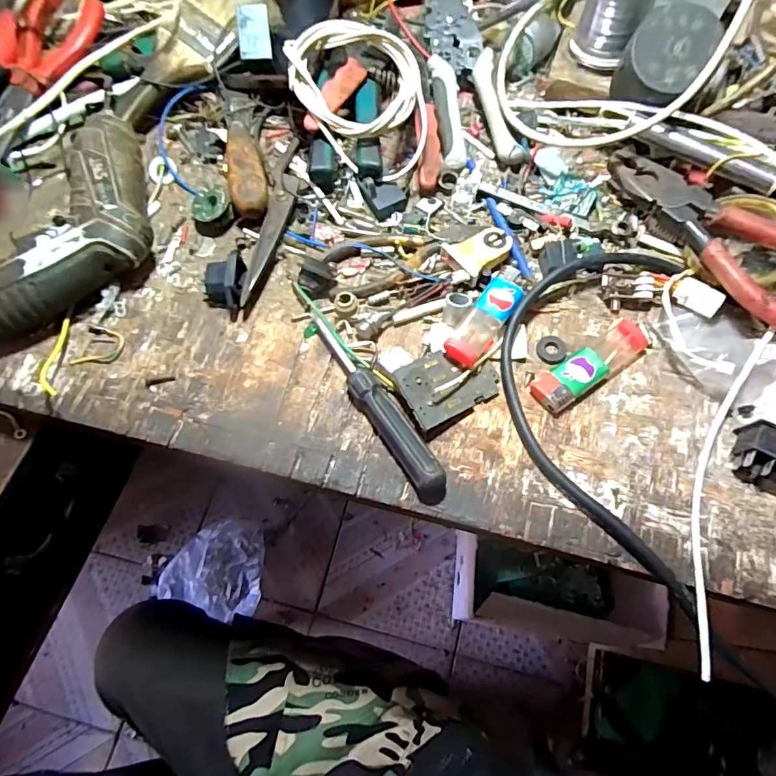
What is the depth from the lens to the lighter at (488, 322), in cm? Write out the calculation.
Opposite edges: (515, 282), (454, 364)
True size across the view ≈ 6.6 cm
Size in the image = √((515 − 454)² + (364 − 282)²) = 102 px
Focal length ≈ 480 px
Distance from the camera = focal length × true size ÷ size in the image = 480 × 6.6 ÷ 102 = 31.1 cm
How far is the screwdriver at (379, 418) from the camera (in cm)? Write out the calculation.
Opposite edges: (315, 316), (442, 501)
True size across the view ≈ 13.8 cm
Size in the image = √((442 − 315)² + (501 − 316)²) = 224 px
Distance from the camera = focal length × true size ÷ size in the image = 480 × 13.8 ÷ 224 = 29.6 cm
